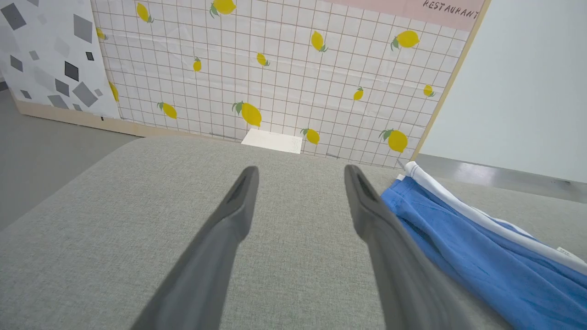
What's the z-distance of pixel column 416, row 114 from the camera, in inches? 31.9 in.
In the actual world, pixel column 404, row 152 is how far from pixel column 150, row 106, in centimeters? 104.3 cm.
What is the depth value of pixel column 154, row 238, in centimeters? 22.1 cm.
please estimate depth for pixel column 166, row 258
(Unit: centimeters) 20.5 cm.
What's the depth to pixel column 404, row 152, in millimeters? 898 mm.
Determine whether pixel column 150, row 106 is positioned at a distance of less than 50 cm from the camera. No.
